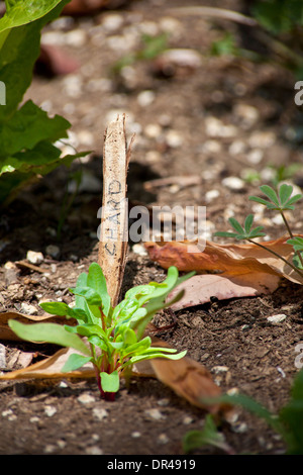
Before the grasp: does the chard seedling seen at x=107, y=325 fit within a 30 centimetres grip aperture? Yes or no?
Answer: Yes
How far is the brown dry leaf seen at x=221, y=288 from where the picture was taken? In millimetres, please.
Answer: 615 millimetres
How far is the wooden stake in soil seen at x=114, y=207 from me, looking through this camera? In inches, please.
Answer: 23.7 inches
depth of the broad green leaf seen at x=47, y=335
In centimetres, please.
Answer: 51.1 centimetres
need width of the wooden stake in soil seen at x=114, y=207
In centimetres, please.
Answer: 1.9 centimetres
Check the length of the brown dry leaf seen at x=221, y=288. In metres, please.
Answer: 0.088 metres
